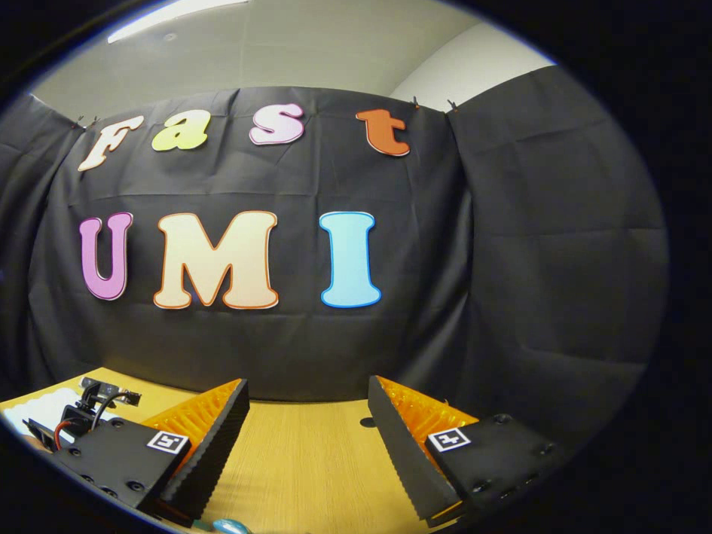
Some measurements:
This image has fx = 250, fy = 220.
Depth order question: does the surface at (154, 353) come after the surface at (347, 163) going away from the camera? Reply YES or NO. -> NO
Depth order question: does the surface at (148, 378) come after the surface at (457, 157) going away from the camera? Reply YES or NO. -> NO
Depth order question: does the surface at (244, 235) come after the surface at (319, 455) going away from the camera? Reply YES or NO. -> YES
